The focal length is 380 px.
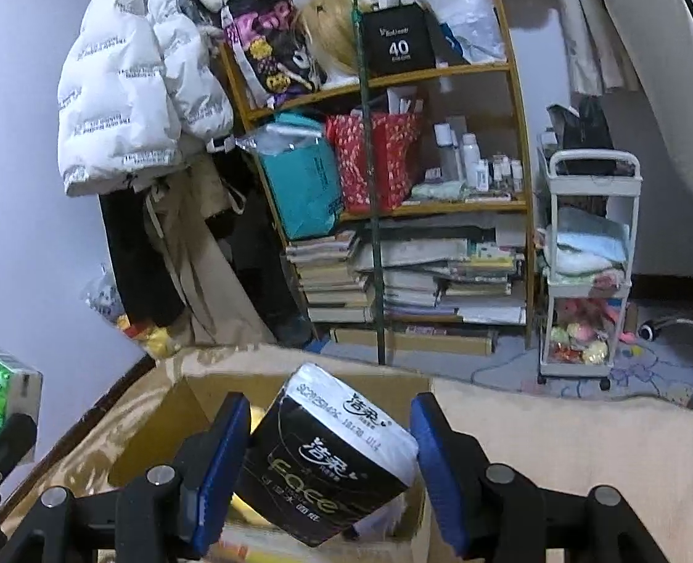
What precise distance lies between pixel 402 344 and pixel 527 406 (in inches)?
30.40

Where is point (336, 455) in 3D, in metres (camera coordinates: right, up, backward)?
(-0.002, -0.046, -0.094)

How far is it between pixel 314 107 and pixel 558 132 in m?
0.588

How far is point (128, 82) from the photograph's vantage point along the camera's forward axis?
0.652m

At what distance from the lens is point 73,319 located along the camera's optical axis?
3.338 feet

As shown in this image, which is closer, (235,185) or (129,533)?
(129,533)

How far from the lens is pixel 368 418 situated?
0.329 feet

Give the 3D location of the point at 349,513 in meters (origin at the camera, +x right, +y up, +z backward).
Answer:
(0.001, -0.070, -0.099)

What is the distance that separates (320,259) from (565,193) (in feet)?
2.160

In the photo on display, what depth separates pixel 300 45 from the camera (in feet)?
2.813

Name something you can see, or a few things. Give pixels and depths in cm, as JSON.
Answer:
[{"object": "black tissue pack", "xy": [329, 465], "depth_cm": 9.6}]

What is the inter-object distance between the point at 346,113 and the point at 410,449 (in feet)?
2.979

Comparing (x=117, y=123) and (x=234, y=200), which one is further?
(x=234, y=200)

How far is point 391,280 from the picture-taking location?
1.055 metres

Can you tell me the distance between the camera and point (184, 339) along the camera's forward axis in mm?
1135

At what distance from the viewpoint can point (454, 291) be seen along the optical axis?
3.356 feet

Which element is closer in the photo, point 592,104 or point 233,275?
point 592,104

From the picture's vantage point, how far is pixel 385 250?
103.8cm
